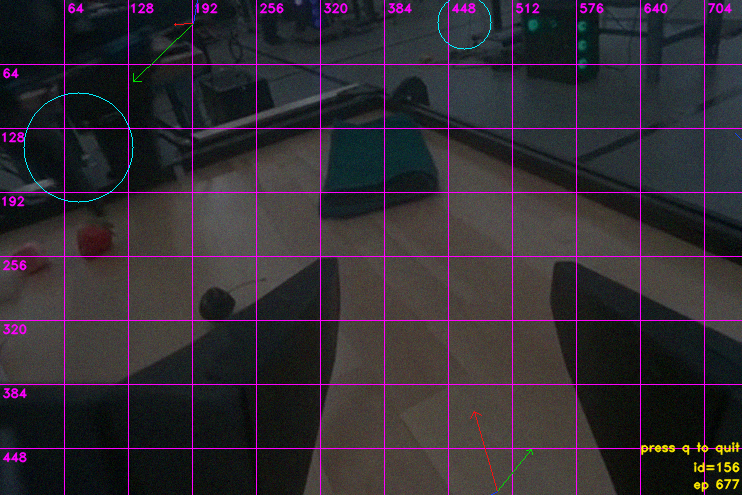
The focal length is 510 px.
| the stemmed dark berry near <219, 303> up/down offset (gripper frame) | 0.146 m down |
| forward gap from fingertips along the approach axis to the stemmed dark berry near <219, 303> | 0.236 m |
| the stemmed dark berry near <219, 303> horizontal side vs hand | left |
